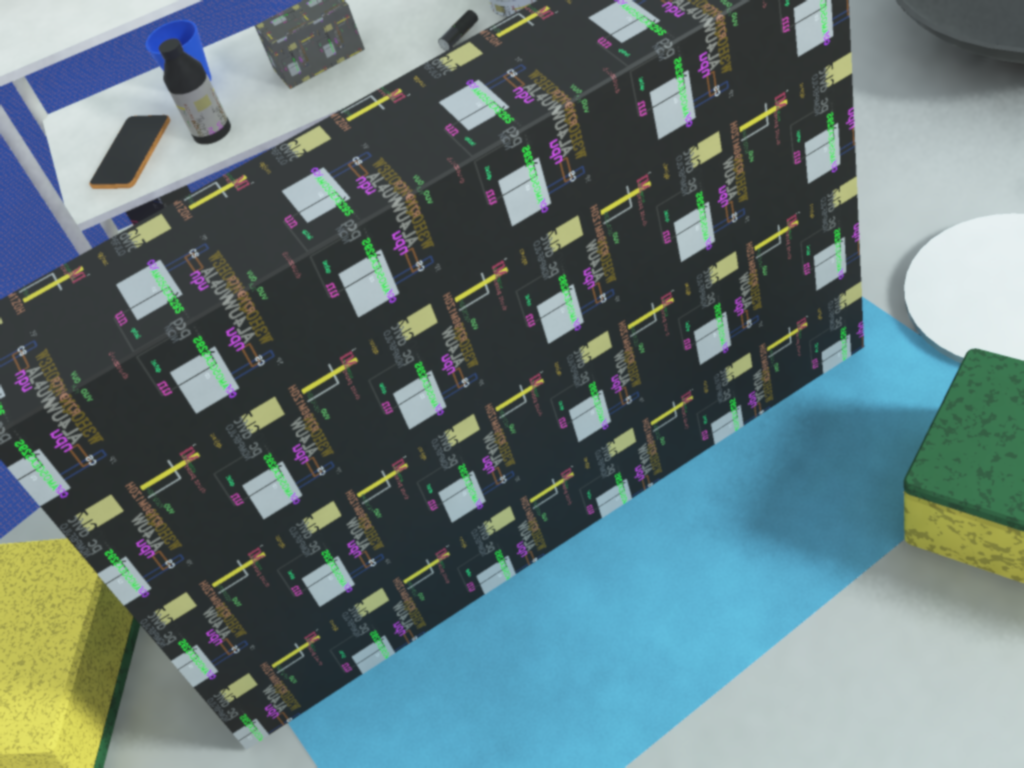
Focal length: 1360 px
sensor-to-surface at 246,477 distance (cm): 42.4
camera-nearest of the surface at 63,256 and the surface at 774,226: surface at 774,226
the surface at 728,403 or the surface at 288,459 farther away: surface at 728,403
